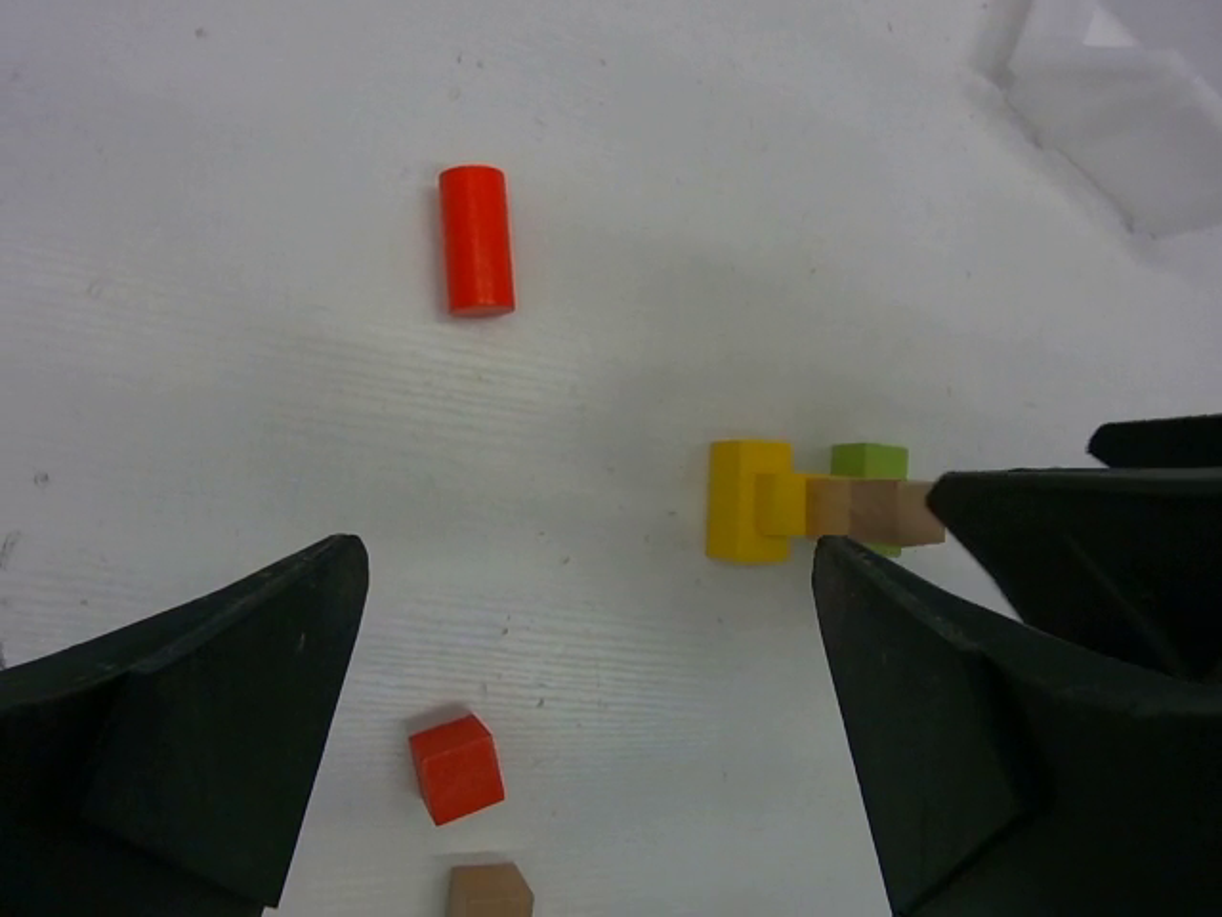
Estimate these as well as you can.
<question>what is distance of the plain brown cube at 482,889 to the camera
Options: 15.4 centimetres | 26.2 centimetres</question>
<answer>26.2 centimetres</answer>
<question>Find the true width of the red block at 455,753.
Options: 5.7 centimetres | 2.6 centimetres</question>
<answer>2.6 centimetres</answer>
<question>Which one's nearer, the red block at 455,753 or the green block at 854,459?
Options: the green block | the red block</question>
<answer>the red block</answer>
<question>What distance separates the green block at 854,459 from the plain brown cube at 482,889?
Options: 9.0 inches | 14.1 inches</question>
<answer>9.0 inches</answer>
